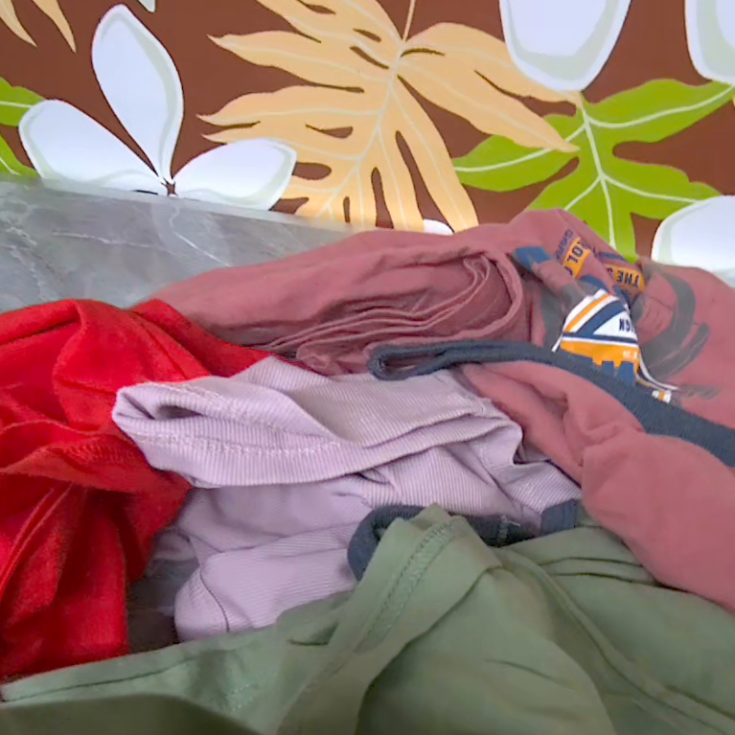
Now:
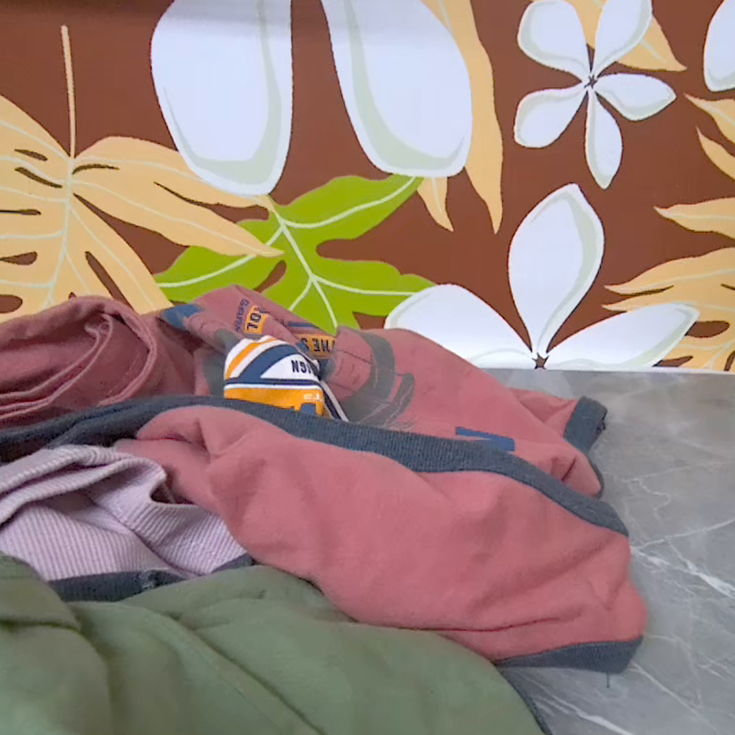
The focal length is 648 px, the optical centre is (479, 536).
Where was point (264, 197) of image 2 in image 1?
[576, 94]
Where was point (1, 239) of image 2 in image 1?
[324, 112]
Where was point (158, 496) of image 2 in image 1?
[542, 451]
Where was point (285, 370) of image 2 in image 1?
[613, 327]
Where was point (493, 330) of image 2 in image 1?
out of view
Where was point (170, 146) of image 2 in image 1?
[497, 36]
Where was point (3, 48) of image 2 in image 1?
out of view
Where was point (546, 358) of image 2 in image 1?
out of view
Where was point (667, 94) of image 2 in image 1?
out of view
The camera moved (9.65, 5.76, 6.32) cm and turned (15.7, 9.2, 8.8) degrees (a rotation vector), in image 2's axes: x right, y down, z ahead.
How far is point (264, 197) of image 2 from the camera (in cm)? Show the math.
In image 1: (576, 94)
Lens distortion: small, but non-square pixels can throw off triangulation
Estimated depth ≈ 41.7 cm
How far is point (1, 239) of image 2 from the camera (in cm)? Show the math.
In image 1: (324, 112)
Lens distortion: small, but non-square pixels can throw off triangulation
Estimated depth ≈ 42.4 cm
